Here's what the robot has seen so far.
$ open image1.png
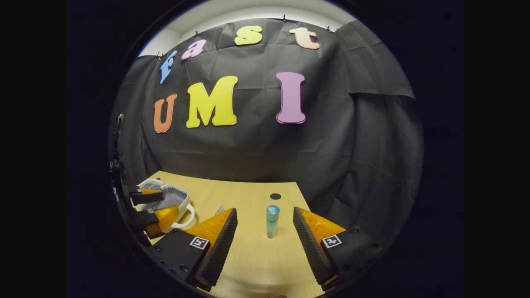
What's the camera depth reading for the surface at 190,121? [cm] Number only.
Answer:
73.9
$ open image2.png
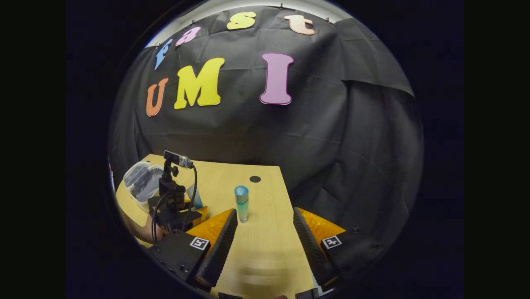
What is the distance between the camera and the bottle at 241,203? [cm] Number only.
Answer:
37.5
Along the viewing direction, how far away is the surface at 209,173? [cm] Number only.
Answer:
72.4
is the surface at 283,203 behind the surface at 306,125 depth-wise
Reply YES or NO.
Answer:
NO
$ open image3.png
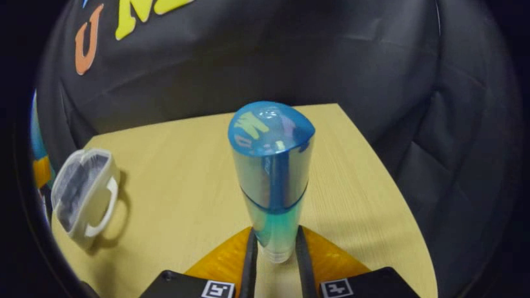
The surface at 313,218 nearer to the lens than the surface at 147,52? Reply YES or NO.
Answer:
YES
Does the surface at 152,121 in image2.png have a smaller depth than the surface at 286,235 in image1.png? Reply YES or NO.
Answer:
NO
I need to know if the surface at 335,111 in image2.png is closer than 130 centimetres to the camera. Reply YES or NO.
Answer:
YES
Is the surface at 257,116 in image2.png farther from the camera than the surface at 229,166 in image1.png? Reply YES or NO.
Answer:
NO
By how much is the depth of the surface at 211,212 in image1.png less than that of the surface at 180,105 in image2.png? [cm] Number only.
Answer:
10.7
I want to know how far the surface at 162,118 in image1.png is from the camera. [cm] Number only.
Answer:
72.5
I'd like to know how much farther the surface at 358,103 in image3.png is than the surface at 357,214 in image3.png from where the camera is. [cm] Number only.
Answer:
36.1
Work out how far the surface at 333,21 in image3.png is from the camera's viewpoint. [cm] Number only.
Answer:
48.3
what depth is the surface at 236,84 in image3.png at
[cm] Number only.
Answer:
63.1
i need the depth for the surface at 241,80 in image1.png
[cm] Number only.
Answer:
63.5
